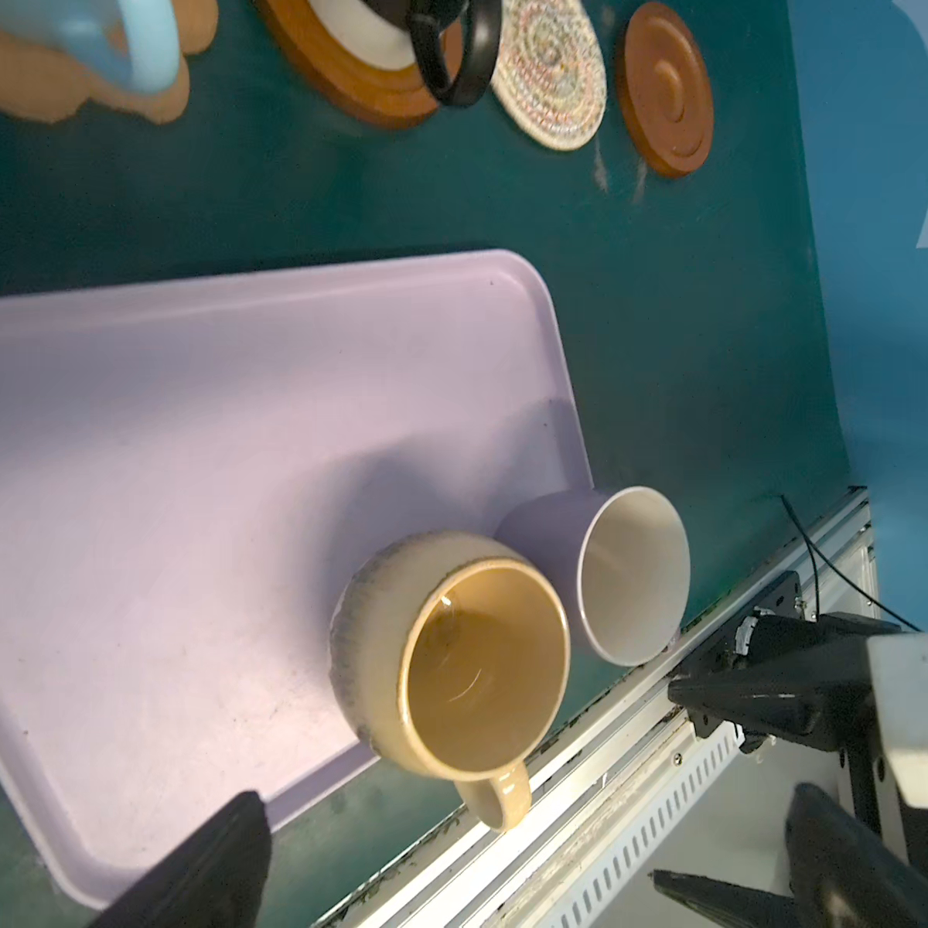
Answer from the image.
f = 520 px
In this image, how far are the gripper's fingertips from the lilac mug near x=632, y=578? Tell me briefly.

I'd put it at 22.9 cm.

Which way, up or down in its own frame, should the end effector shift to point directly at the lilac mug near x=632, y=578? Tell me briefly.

Shift down.

